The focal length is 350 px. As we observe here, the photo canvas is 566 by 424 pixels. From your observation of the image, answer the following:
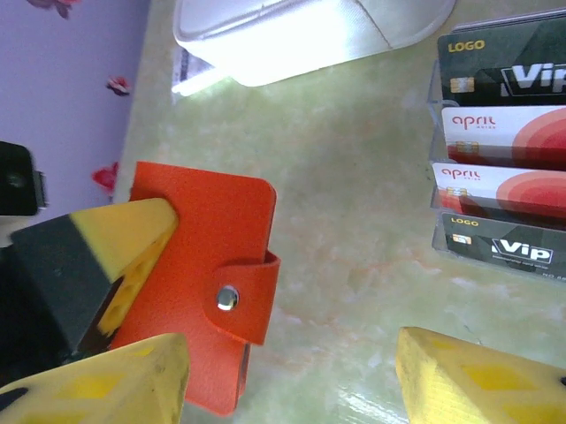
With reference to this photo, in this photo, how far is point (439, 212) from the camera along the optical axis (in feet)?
0.83

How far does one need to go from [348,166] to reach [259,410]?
0.825 feet

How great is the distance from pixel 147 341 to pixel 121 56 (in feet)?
2.33

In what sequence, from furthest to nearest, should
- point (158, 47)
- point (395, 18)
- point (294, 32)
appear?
point (158, 47)
point (294, 32)
point (395, 18)

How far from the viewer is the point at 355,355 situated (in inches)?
11.20

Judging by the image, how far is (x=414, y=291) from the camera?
26.3 centimetres

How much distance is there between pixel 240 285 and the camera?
0.461ft

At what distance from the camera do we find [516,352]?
0.22 meters

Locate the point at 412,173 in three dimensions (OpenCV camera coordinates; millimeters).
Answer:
(102, -31, 276)

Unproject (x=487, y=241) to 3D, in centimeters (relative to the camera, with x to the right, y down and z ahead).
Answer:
(12.5, 1.8, 21.1)

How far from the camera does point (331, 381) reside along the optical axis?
0.29 m

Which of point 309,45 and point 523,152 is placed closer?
point 523,152

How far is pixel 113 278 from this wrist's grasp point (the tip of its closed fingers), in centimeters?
8.5

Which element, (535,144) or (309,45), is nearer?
(535,144)

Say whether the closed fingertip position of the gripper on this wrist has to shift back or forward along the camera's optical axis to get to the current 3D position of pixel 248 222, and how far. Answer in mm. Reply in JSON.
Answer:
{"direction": "forward", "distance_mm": 53}

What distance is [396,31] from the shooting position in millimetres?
273

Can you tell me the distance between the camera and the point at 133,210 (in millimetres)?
149

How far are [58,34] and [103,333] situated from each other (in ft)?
2.03

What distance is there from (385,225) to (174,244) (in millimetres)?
184

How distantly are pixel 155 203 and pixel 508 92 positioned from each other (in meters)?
0.17

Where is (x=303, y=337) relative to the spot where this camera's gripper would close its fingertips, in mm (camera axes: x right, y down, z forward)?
(15, 79, 224)

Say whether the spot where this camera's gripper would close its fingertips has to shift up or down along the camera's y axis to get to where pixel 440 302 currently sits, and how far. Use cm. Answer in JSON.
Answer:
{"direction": "down", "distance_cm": 2.9}

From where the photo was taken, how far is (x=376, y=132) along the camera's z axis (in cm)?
30.0

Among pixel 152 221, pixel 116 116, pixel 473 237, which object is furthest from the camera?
pixel 116 116

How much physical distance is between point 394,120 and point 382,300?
0.15m

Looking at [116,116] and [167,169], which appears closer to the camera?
[167,169]

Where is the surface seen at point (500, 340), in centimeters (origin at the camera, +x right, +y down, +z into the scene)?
(14.2, 8.5, 22.5)
